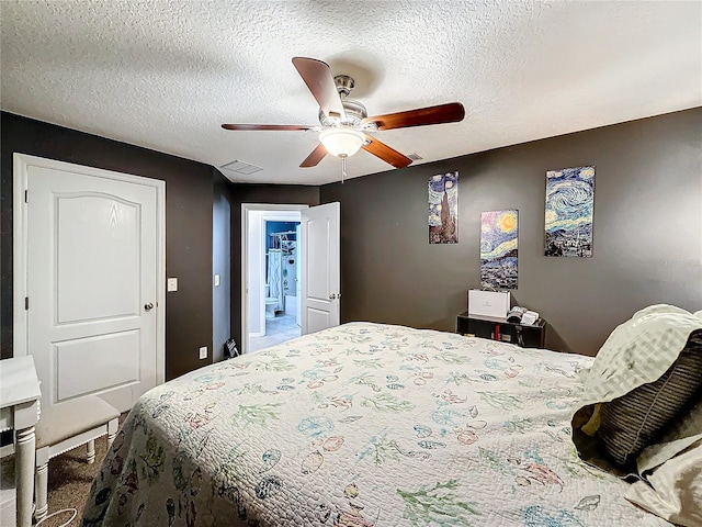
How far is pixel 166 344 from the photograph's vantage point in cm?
302

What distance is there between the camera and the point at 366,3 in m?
1.23

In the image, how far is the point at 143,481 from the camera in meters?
1.05

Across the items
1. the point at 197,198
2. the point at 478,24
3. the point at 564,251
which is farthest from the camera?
the point at 197,198

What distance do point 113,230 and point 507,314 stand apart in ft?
11.1

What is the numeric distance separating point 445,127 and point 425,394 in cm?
199

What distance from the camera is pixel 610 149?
2355 millimetres

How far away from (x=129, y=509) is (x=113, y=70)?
199 cm

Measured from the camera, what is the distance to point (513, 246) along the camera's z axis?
281 cm

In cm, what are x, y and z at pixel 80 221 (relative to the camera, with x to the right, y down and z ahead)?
(-209, -33, 245)

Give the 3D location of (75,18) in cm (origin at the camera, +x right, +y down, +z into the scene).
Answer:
(-113, -100, 130)

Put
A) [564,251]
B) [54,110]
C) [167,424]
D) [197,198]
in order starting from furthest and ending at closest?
1. [197,198]
2. [564,251]
3. [54,110]
4. [167,424]

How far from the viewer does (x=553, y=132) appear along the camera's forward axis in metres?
2.48

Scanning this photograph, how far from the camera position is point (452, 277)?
3.18 m

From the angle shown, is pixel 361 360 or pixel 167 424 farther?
pixel 361 360

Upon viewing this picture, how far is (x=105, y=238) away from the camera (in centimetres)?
259

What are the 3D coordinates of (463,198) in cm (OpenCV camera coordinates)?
(110, -64, 310)

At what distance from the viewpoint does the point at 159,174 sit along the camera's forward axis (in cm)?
294

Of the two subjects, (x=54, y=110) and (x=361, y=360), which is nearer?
(x=361, y=360)

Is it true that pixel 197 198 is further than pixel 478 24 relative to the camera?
Yes

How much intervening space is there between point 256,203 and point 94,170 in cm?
181

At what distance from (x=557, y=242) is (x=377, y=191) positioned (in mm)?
1911

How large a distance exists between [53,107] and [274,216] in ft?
12.6
